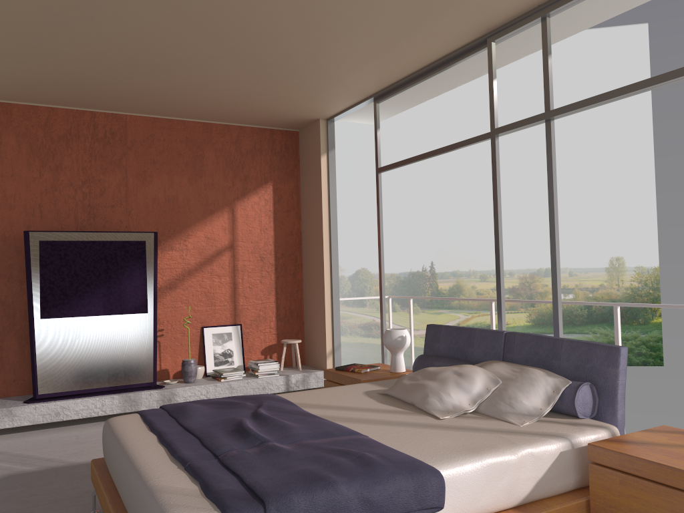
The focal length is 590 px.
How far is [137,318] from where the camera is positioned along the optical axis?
589 cm

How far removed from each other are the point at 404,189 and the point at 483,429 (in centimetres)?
2101

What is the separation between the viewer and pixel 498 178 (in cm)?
446

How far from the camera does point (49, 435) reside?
208 inches

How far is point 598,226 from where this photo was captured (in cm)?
2216

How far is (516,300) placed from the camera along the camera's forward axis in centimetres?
533

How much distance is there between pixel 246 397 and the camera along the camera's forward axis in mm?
3741

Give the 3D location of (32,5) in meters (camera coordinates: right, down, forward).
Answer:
(-2.00, -1.63, 3.83)

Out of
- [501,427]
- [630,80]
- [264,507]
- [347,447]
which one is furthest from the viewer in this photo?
[630,80]

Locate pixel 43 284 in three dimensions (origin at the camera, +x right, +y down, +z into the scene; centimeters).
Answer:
(-279, 26, 552)

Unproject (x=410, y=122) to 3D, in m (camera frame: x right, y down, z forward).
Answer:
(2.73, -5.33, 23.60)

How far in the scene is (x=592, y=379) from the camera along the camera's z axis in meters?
3.20

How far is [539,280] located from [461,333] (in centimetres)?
1950

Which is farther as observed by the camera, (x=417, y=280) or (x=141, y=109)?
(x=417, y=280)

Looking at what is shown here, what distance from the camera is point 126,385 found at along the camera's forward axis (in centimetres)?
579

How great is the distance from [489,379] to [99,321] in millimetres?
3960

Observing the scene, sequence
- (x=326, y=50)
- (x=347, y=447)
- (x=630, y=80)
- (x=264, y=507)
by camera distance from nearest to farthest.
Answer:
(x=264, y=507), (x=347, y=447), (x=326, y=50), (x=630, y=80)

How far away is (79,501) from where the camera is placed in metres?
3.68

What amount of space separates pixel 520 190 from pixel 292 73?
745 inches

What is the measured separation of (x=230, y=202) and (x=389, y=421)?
14.1 feet

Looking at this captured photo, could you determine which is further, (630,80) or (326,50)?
(630,80)

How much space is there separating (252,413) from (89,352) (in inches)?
121

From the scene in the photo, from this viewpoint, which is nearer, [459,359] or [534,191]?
[459,359]
